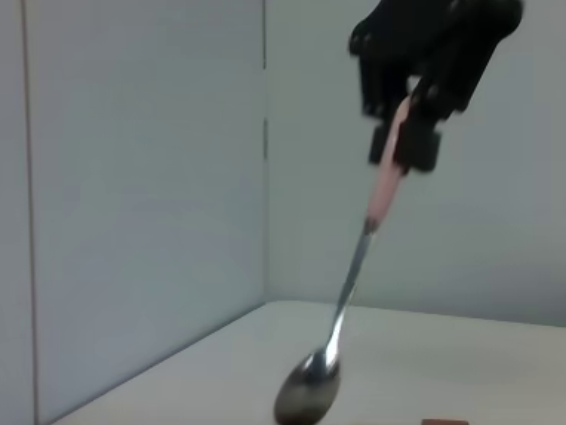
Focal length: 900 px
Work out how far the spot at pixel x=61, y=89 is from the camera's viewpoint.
25.6 in

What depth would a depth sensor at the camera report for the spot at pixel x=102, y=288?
28.2 in

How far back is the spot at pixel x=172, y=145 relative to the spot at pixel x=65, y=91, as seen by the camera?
5.6 in

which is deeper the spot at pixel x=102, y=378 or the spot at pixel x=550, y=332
The spot at pixel x=550, y=332

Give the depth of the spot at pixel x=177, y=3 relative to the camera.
31.1 in

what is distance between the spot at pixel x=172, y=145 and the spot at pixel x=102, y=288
6.0 in

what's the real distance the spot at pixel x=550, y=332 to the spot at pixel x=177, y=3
18.4 in

